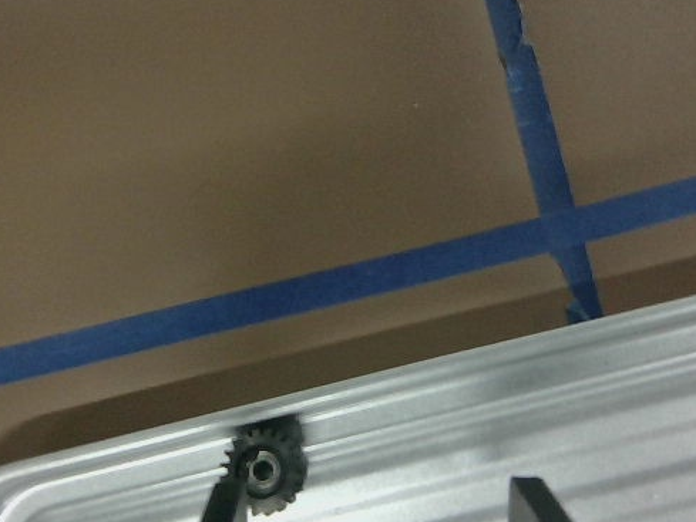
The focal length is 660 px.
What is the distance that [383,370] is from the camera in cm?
18.1

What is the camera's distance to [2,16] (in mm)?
185

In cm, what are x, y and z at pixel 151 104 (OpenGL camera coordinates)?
(-5.5, 4.4, -18.4)

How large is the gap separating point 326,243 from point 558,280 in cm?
6.4

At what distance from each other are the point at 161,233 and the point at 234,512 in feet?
0.264

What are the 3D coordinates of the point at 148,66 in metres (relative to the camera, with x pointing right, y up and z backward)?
(-0.056, 0.055, -0.185)

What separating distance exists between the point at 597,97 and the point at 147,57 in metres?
0.126

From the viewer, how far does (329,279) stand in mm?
182

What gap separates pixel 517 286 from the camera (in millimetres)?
183

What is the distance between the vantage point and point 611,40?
0.616 feet

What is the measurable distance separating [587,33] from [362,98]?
6.5 cm

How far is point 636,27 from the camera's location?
0.617 ft

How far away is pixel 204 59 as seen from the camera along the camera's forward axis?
0.608ft

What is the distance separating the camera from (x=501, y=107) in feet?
0.610

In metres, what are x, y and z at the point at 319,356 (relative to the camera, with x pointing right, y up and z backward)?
(-0.008, -0.026, -0.181)

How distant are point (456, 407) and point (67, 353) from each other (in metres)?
0.107

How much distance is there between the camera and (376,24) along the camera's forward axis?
187 millimetres

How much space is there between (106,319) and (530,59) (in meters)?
0.138
